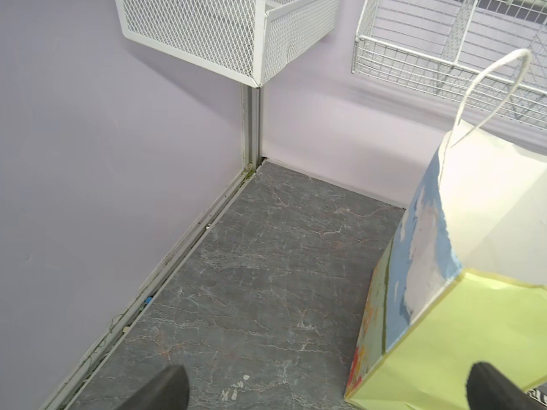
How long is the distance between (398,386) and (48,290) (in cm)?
37.3

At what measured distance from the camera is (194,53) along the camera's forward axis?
0.920ft

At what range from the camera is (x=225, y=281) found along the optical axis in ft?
1.466

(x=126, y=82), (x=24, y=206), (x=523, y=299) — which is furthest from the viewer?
(x=126, y=82)

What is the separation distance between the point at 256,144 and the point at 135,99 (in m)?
0.317

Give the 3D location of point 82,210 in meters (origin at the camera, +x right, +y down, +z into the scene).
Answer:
(-0.203, 0.007, 0.351)

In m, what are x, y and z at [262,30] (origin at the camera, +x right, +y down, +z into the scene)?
(-0.006, -0.131, 0.241)

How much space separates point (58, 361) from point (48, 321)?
57 mm

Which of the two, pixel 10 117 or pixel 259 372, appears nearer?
pixel 10 117

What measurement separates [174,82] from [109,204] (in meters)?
0.178

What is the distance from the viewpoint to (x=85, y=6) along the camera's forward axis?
301mm

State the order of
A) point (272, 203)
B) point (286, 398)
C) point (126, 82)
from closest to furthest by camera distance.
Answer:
point (286, 398), point (126, 82), point (272, 203)

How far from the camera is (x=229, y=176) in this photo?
62.8 cm

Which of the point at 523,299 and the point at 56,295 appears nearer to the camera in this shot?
the point at 523,299

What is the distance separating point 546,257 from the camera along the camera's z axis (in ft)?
0.800

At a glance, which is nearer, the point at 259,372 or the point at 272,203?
the point at 259,372

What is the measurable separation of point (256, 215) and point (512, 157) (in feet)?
1.313

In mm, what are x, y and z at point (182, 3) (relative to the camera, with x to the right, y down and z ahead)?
(-72, -157, 263)

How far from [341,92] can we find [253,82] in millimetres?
344

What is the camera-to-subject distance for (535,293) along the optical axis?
0.145 m

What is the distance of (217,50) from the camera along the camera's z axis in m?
0.269

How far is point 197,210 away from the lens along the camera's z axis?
556mm

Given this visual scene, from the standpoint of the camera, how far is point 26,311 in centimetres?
32.5
